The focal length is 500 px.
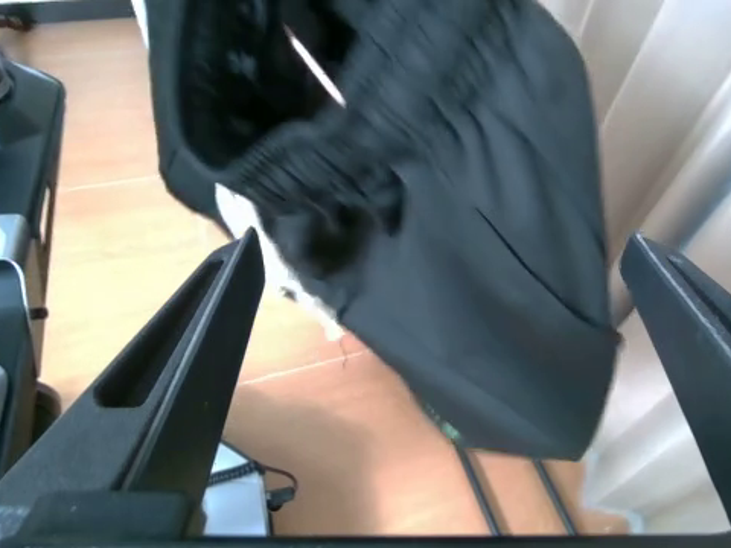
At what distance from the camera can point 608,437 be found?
3.500 ft

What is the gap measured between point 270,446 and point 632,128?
100.5 cm

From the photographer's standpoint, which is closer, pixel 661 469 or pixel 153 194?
pixel 661 469

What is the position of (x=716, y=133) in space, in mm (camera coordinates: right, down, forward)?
(446, -180, 582)

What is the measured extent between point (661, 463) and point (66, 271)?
1528mm

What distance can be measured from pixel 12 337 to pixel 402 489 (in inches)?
36.69

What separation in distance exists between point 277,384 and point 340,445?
224 mm

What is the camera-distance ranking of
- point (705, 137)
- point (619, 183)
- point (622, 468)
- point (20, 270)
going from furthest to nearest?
1. point (622, 468)
2. point (619, 183)
3. point (705, 137)
4. point (20, 270)

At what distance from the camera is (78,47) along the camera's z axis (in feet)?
6.776

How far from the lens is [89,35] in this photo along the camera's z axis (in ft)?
6.973

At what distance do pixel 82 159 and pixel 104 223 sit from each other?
316 millimetres

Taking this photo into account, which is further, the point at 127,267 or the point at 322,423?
the point at 127,267

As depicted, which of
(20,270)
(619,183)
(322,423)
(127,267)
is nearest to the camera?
(20,270)

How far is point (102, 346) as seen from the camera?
129.2cm

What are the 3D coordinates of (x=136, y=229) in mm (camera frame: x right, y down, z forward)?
(-686, -136, 1530)

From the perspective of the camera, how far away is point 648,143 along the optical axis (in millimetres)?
737

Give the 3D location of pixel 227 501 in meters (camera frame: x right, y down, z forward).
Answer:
(-0.235, 0.393, 0.861)

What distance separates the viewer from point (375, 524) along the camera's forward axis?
108.3cm

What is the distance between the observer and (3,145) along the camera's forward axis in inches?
18.67

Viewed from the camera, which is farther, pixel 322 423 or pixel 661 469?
pixel 322 423

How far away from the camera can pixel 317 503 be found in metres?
1.104

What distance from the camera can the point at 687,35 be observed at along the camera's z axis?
60.9 centimetres

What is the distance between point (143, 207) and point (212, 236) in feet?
0.831
